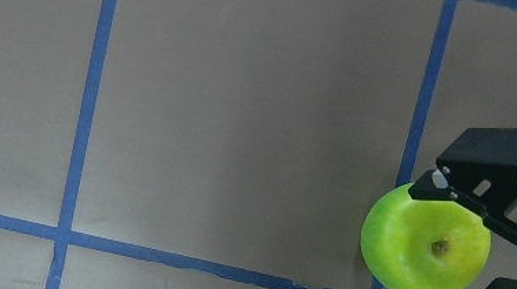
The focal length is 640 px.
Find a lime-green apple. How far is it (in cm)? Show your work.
Location: (425, 248)
Edge pixels: (365, 224), (480, 270)
Span in pixels = √((480 − 365)² + (270 − 224)²) = 124 px
Physical span ≈ 7.8 cm
Depth = focal length × physical span / span in pixels = 640 × 7.8 / 124 = 40.3 cm
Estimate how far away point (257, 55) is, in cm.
46.4
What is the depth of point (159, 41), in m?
0.462
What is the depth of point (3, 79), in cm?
46.4
